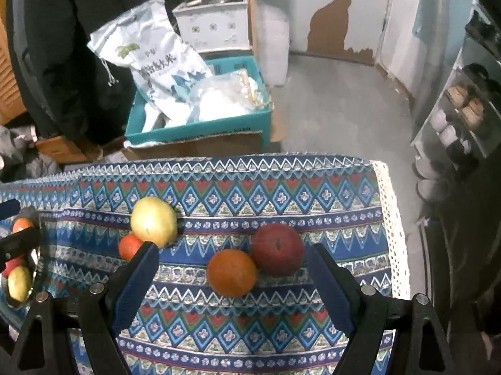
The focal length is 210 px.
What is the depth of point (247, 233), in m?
0.311
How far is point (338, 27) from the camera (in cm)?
99.8
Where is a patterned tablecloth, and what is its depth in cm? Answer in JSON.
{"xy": [276, 339], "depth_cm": 22.7}
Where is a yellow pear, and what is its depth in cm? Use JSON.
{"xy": [154, 221], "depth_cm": 26.7}
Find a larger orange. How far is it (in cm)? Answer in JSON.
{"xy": [231, 272], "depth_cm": 23.9}
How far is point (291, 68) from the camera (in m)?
1.156
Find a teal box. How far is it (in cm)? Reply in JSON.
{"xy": [200, 128], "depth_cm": 45.5}
